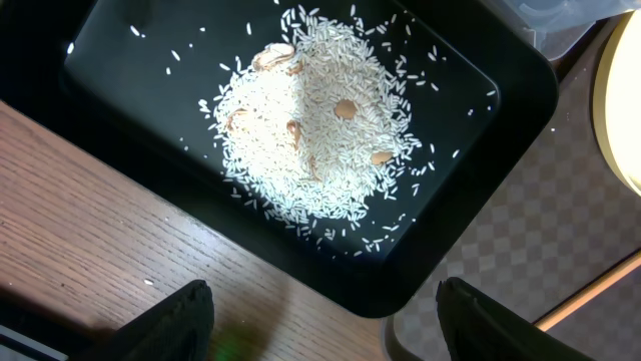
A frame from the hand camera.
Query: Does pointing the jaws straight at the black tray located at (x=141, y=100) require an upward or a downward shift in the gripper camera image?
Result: up
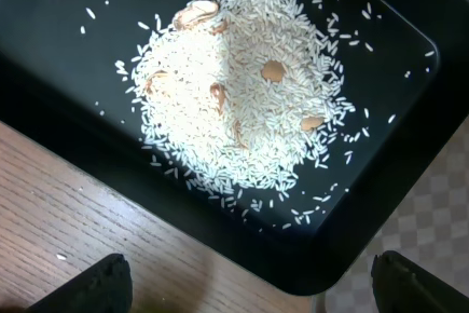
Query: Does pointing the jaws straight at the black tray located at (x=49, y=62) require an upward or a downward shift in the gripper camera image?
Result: up
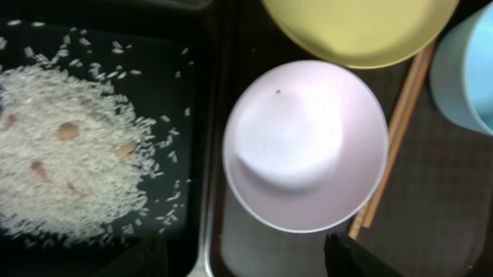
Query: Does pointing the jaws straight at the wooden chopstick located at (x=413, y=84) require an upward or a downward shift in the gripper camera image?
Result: up
